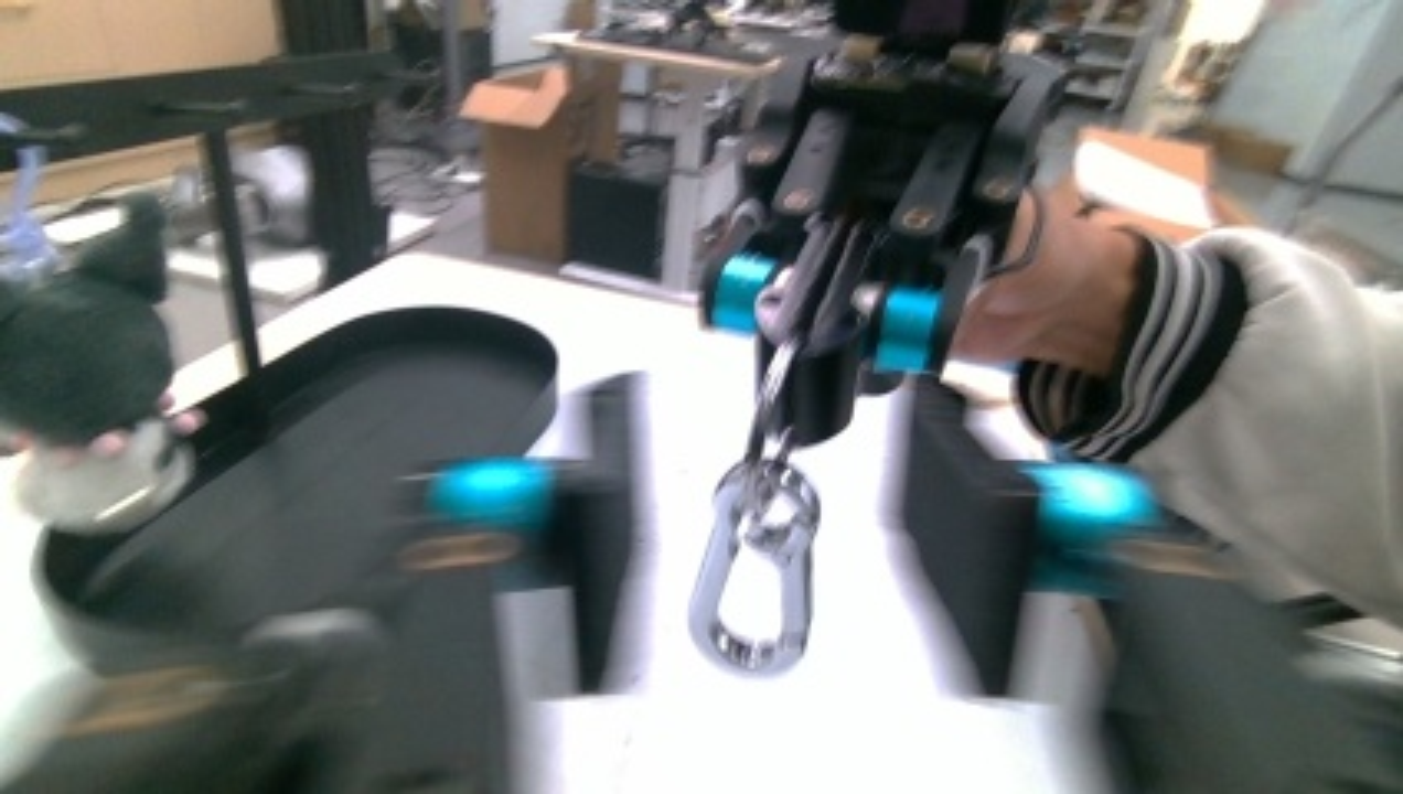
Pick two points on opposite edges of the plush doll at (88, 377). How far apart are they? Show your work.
True size ≈ 10.4 cm
Endpoints: (76, 256), (105, 529)
Apparent size = √((105 − 76)² + (529 − 256)²) = 275 px
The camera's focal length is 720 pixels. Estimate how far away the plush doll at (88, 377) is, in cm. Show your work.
Depth = focal length × true size ÷ apparent size = 720 × 10.4 ÷ 275 = 27.2 cm
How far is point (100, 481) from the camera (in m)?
0.27
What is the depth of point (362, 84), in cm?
37.5
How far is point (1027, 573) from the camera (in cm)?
7.0
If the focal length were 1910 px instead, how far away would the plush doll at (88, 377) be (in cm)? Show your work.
Depth = focal length × true size ÷ apparent size = 1910 × 10.4 ÷ 275 = 72.2 cm
